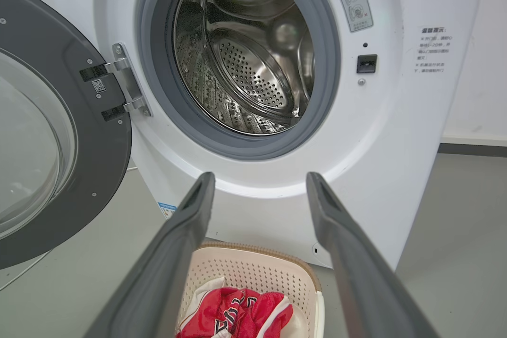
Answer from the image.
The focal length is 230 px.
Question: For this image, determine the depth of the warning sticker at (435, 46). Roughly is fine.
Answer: 0.24 meters

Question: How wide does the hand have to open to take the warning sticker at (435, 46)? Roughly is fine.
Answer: 0.03 meters

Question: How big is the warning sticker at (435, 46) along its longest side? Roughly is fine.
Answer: 0.05 meters

